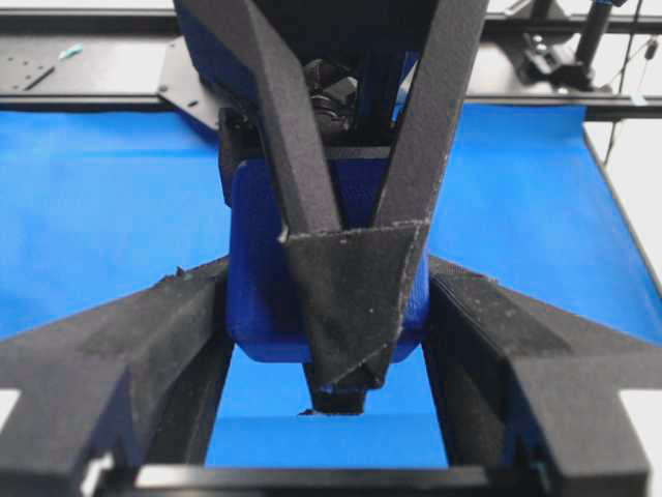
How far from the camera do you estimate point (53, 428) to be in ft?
0.27

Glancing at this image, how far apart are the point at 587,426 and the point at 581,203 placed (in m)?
0.52

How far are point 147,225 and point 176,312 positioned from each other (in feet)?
1.40

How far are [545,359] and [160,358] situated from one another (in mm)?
61

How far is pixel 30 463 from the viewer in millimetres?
79

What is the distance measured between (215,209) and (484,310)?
44.4cm

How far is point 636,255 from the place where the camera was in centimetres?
52.5

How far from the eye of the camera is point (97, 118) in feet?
1.99

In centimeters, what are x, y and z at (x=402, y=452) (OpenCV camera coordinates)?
(5.2, 13.0, 40.9)

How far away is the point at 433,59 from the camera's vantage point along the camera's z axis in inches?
4.82

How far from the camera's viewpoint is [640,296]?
1.632 feet

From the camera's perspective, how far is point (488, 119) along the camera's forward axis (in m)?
0.61

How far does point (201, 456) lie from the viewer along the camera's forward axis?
5.32 inches

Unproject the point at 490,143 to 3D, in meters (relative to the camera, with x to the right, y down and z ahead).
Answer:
(0.159, -0.094, 0.612)

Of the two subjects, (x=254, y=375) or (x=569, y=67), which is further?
(x=569, y=67)

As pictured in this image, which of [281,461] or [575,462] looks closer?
[575,462]

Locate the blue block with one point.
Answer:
(258, 269)
